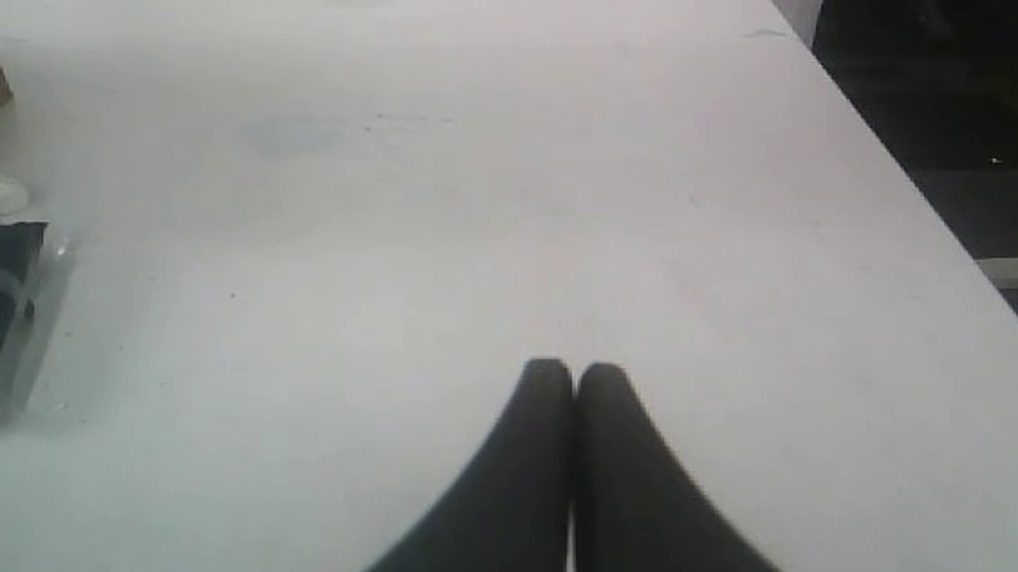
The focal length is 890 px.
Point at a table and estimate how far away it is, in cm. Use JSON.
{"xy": [450, 193], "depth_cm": 44.2}
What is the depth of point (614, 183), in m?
0.456
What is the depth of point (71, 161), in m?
0.448
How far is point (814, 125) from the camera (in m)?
0.517
